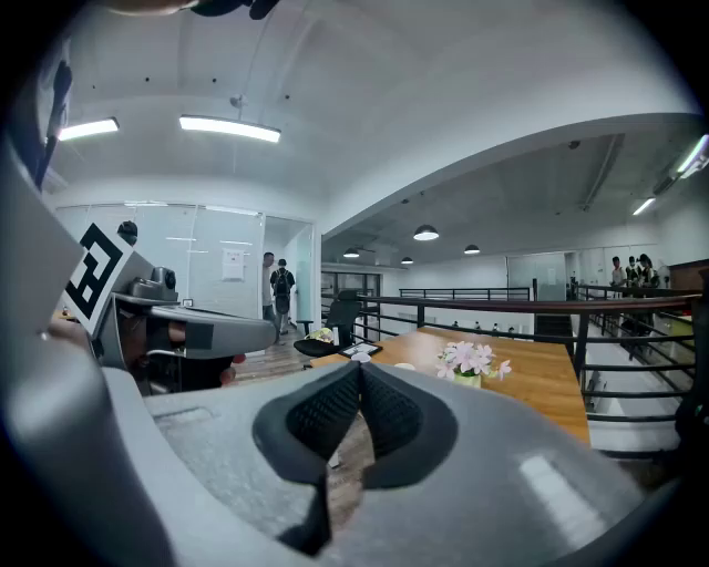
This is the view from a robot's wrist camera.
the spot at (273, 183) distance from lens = 2.593 m
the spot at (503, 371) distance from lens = 0.383 m
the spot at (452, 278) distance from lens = 5.981 m
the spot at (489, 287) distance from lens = 4.926 m
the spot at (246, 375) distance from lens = 1.775 m
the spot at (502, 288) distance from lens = 4.541 m
